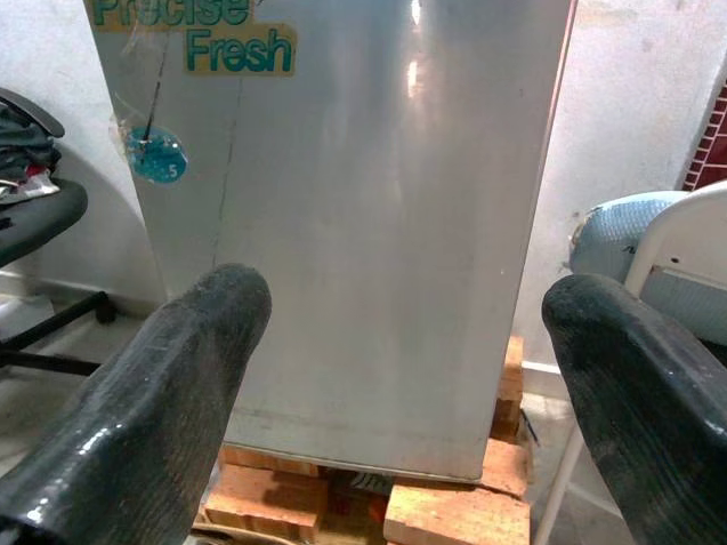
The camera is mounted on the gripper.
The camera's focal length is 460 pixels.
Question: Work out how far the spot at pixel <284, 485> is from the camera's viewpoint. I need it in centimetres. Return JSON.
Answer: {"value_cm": 85.3}

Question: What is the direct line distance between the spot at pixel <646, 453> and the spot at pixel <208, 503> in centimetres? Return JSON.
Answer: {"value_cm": 91.0}

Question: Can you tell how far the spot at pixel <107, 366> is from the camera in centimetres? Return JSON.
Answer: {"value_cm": 6.4}

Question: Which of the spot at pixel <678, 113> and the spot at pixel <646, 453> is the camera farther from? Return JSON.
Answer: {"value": "spot at pixel <678, 113>"}

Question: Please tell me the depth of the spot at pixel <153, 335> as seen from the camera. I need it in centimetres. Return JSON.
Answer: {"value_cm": 6.8}

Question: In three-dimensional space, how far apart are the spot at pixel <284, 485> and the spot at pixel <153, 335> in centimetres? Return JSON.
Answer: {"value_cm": 88.0}

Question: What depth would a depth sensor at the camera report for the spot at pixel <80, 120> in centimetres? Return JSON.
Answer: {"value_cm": 105.5}

